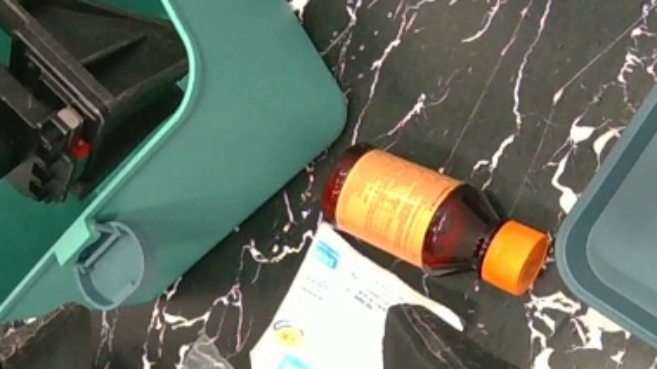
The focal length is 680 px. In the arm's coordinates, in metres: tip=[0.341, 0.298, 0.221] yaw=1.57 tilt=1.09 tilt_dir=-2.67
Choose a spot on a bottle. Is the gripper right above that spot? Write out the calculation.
Bottle: at (429, 219)
Spot straight below the gripper: (515, 290)
Offset right in the picture ≈ -0.031 m
Offset up in the picture ≈ 0.030 m
Picture right, in the arm's axes = (cos(yaw), sin(yaw)) = (cos(1.57), sin(1.57)) = (0.001, 1.000)
Picture up, in the arm's axes = (-sin(yaw), cos(yaw)) = (-1.000, 0.001)
Move = offset right × picture right + offset up × picture up = -0.031 × (0.001, 1.000) + 0.030 × (-1.000, 0.001) = (-0.030, -0.031) m
Goal = tip + move = (0.341, 0.298) + (-0.030, -0.031) = (0.311, 0.267) m
Length of the move = √((-0.030)² + (-0.031)²) = 0.043 m
Lined up (within 0.02 m)? 0.043 ≥ 0.02, so no
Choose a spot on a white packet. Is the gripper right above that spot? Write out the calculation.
White packet: at (316, 361)
Spot straight below the gripper: (515, 290)
Offset right in the picture ≈ -0.108 m
Offset up in the picture ≈ -0.040 m
Picture right, in the arm's axes = (cos(yaw), sin(yaw)) = (cos(1.57), sin(1.57)) = (0.001, 1.000)
Picture up, in the arm's axes = (-sin(yaw), cos(yaw)) = (-1.000, 0.001)
Move = offset right × picture right + offset up × picture up = -0.108 × (0.001, 1.000) + (-0.040) × (-1.000, 0.001) = (0.040, -0.108) m
Goal = tip + move = (0.341, 0.298) + (0.040, -0.108) = (0.381, 0.190) m
Length of the move = √(0.040² + (-0.108)²) = 0.115 m
Lined up (within 0.02 m)? 0.115 ≥ 0.02, so no
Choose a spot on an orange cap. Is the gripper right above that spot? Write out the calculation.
Orange cap: at (517, 250)
Spot straight below the gripper: (515, 290)
Offset right in the picture ≈ 0.004 m
Offset up in the picture ≈ 0.017 m
Picture right, in the arm's axes = (cos(yaw), sin(yaw)) = (cos(1.57), sin(1.57)) = (0.001, 1.000)
Picture up, in the arm's axes = (-sin(yaw), cos(yaw)) = (-1.000, 0.001)
Move = offset right × picture right + offset up × picture up = 0.004 × (0.001, 1.000) + 0.017 × (-1.000, 0.001) = (-0.017, 0.004) m
Goal = tip + move = (0.341, 0.298) + (-0.017, 0.004) = (0.324, 0.302) m
Length of the move = √((-0.017)² + 0.004²) = 0.017 m
Lined up (within 0.02 m)? 0.017 < 0.02, so yes
